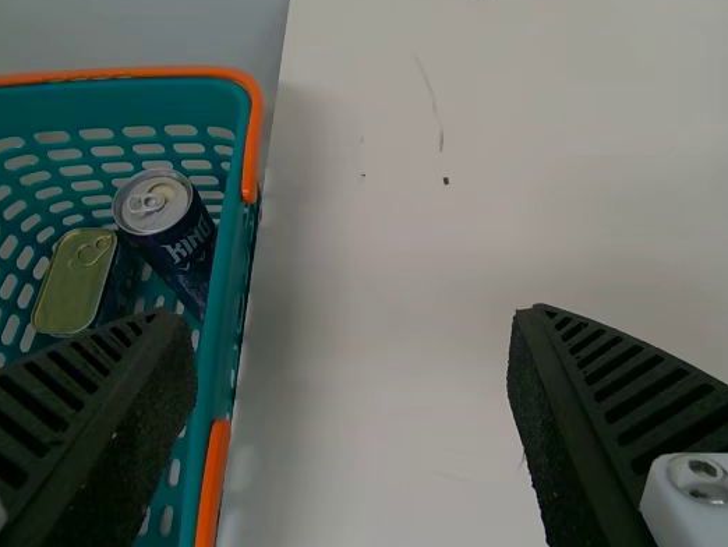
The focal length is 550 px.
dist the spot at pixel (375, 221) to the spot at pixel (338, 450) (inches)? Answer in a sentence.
The vector from the spot at pixel (375, 221) to the spot at pixel (338, 450) has a length of 5.9 in.
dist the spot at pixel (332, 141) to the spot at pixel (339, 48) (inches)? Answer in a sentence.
The vector from the spot at pixel (332, 141) to the spot at pixel (339, 48) has a length of 3.9 in.
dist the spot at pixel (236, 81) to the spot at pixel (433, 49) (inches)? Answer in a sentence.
The vector from the spot at pixel (236, 81) to the spot at pixel (433, 49) has a length of 6.6 in.
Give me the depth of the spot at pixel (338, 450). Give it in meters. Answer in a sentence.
The spot at pixel (338, 450) is at a depth of 0.304 m.
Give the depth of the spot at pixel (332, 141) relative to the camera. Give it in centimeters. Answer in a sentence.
The camera is separated from the spot at pixel (332, 141) by 40.3 cm.
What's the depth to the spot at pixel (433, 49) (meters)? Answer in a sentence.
The spot at pixel (433, 49) is at a depth of 0.439 m.
